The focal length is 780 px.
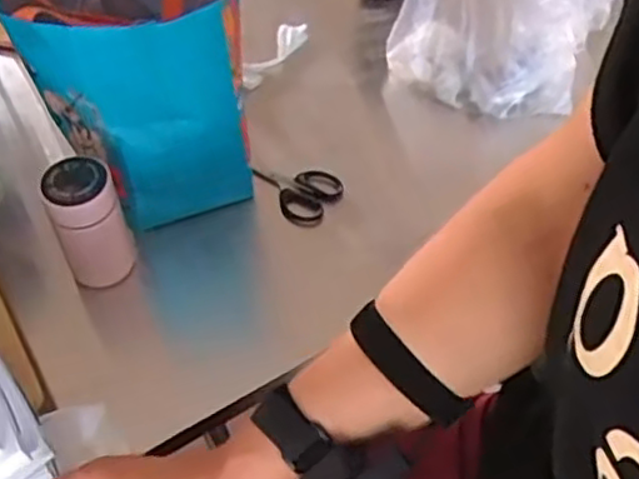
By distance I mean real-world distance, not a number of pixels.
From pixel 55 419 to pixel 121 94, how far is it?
10.90 inches

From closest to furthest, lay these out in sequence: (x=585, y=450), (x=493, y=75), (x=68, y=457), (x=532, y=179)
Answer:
1. (x=585, y=450)
2. (x=532, y=179)
3. (x=68, y=457)
4. (x=493, y=75)

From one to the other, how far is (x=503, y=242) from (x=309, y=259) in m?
0.40

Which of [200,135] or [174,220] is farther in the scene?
[174,220]

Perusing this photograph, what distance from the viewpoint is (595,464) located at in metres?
0.30

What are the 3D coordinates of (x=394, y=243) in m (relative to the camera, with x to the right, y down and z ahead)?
(0.076, 0.004, 0.811)

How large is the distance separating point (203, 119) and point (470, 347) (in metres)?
0.38

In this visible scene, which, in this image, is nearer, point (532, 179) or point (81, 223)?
point (532, 179)

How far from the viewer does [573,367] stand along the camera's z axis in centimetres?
30.3

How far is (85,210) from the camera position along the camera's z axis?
0.66 m

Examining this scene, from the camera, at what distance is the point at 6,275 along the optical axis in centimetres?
76.4

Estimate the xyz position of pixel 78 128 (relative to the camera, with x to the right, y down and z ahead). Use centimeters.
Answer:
(-23.0, -10.6, 72.4)

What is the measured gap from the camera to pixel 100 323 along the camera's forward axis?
750mm

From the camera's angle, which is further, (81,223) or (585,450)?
(81,223)

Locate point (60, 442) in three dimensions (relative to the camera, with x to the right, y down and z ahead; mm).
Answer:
(-208, 163, 609)

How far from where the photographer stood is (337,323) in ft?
2.52

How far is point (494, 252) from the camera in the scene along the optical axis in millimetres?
412

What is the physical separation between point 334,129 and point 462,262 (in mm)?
514

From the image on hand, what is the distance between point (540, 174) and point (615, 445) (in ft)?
0.53

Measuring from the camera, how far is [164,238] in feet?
2.61

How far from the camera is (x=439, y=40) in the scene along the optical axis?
2.989ft

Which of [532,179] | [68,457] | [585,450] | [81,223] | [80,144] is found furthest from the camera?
[80,144]

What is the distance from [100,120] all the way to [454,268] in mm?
403
